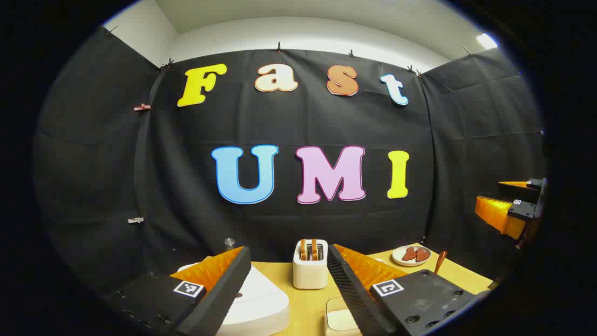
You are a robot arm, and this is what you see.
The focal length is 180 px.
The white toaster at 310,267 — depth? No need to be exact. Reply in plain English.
From the viewpoint of this photo, the white toaster at 310,267 is 47 cm away.
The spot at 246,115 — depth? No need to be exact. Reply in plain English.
From the viewpoint of this photo, the spot at 246,115 is 81 cm away.
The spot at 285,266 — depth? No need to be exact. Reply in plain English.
From the viewpoint of this photo, the spot at 285,266 is 70 cm away.
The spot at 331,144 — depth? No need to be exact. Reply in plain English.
From the viewpoint of this photo, the spot at 331,144 is 84 cm away.
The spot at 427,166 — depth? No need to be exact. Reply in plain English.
From the viewpoint of this photo, the spot at 427,166 is 88 cm away.
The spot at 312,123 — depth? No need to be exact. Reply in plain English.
From the viewpoint of this photo, the spot at 312,123 is 84 cm away.
